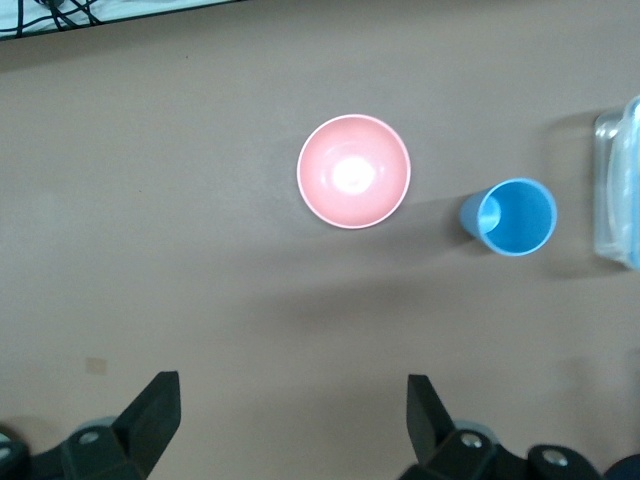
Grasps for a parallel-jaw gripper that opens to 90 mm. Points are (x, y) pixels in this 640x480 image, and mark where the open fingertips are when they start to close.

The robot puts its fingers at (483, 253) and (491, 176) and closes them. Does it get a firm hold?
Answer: Yes

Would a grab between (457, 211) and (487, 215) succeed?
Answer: Yes

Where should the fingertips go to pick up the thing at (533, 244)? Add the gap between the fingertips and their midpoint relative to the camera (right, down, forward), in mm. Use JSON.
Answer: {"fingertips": [[481, 250], [507, 175]], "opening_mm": 90, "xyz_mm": [198, -33, 444]}

